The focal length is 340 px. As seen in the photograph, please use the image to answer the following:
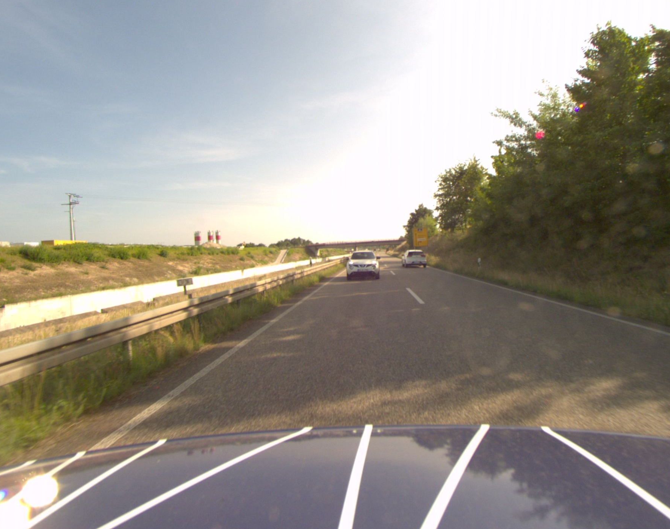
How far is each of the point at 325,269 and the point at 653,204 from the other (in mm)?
18048

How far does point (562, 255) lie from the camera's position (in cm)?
1627

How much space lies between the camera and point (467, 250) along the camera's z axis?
33029 millimetres

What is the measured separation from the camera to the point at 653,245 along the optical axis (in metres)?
11.2

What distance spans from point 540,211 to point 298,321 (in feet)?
42.8

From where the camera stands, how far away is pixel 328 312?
9522 mm

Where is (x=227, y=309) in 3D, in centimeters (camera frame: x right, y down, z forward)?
(-230, 98, 795)

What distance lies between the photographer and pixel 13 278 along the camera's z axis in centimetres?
4679

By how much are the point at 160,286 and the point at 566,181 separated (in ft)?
174

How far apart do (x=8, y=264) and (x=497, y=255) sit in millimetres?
59339

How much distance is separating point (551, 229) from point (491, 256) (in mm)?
9683

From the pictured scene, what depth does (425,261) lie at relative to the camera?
26527 millimetres

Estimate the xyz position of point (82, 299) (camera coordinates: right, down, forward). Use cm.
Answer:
(-2629, 368, 3964)

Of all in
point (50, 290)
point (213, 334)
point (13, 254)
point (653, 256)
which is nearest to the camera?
point (213, 334)

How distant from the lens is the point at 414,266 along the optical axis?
2662cm

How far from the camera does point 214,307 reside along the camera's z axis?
7569 mm

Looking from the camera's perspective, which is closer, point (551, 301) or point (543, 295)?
point (551, 301)

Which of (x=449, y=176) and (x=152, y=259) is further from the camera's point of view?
(x=152, y=259)

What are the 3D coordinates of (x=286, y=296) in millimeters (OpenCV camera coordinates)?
(-1552, 1089, 12015)

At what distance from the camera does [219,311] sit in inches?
300

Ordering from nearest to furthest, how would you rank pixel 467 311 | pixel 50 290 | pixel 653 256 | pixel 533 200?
pixel 467 311 → pixel 653 256 → pixel 533 200 → pixel 50 290

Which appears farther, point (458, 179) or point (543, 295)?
point (458, 179)

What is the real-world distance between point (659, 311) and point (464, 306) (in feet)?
13.9
